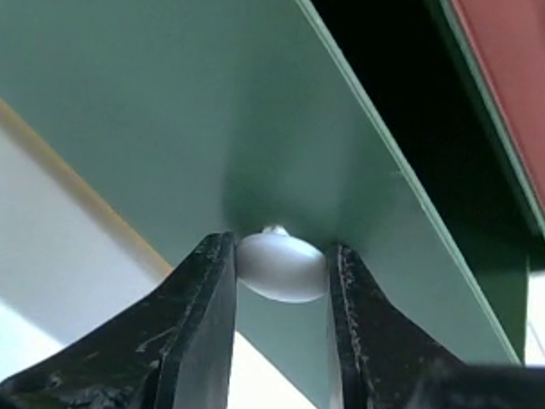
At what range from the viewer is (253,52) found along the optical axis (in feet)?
0.390

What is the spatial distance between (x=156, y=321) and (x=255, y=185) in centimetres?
4.9

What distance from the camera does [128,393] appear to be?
0.071 m

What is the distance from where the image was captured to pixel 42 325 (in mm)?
233

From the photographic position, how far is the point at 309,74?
12.0cm

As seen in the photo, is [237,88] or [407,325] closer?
[407,325]

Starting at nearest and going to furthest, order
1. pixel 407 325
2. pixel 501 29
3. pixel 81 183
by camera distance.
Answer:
pixel 407 325
pixel 501 29
pixel 81 183

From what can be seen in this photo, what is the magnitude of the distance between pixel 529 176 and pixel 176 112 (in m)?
0.104

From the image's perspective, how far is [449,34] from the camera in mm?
162

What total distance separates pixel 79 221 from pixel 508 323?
14.9cm

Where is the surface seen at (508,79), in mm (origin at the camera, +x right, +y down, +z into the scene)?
(56, -30, 165)

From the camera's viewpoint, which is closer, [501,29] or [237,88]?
[237,88]

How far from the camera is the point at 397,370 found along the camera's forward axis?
82 mm

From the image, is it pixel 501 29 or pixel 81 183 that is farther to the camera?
pixel 81 183

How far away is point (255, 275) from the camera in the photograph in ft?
0.480

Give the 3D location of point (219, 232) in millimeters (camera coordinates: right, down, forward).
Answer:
(-11, 6, 155)

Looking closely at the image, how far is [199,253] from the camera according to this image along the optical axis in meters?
0.133

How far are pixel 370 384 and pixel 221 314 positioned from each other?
32 mm

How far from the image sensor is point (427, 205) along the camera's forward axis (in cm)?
14.1

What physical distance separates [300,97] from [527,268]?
124 millimetres

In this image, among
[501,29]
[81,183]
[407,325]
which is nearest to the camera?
[407,325]

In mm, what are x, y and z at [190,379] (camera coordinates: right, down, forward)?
(-9, 19, 79)

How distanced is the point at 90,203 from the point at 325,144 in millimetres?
147
